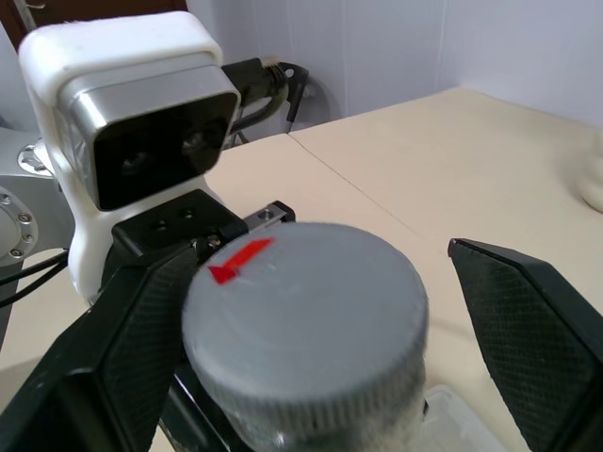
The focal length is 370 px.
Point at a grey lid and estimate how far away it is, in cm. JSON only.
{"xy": [308, 341], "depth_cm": 6.3}
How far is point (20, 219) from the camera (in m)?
0.18
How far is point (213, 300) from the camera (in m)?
0.07
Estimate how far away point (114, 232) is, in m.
0.12
